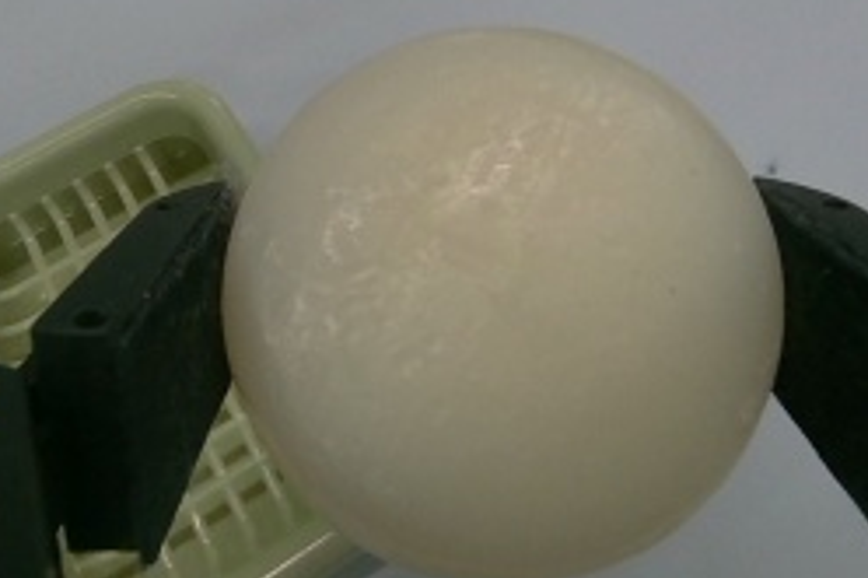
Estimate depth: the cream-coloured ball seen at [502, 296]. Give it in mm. Approximately 75mm.
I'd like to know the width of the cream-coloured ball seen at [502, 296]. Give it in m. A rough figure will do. Somewhere near 0.06m.
